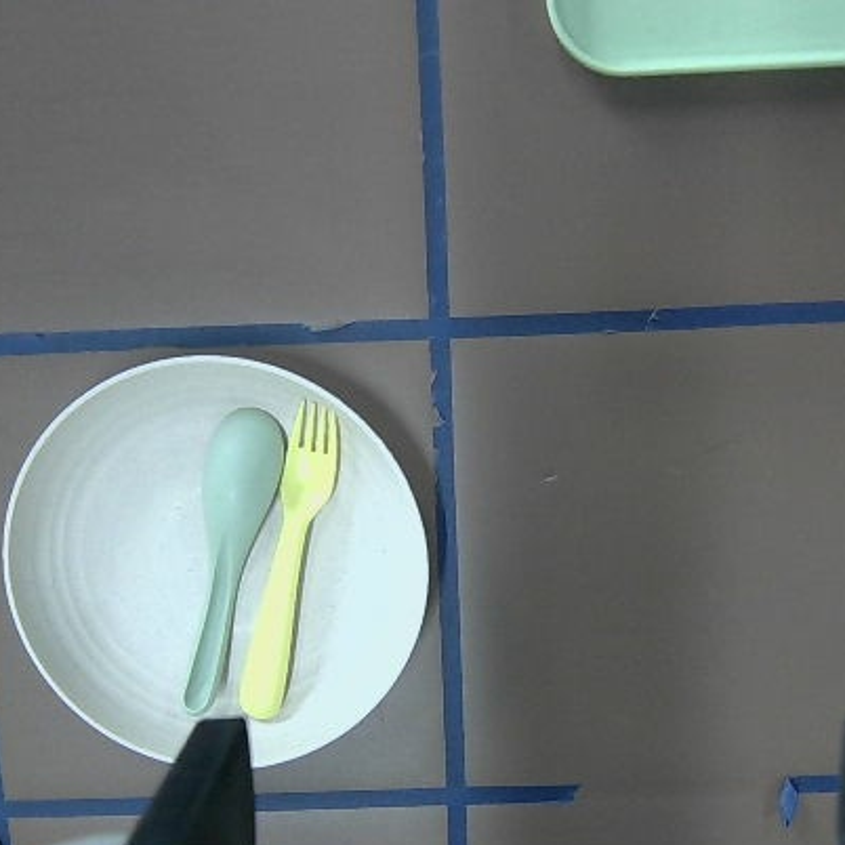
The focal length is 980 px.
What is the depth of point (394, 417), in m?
0.47
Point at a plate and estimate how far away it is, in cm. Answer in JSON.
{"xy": [104, 526], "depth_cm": 47.9}
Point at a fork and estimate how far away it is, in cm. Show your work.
Position in the image: (314, 442)
Edges: (260, 720), (323, 406)
Size in pixels = sqrt((323 - 260)^2 + (720 - 406)^2) = 320 px
True size: about 15.5 cm
Depth = focal length * true size / size in pixels = 980 * 15.5 / 320 = 47.5 cm
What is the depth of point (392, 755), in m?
0.50
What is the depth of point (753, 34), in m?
0.43
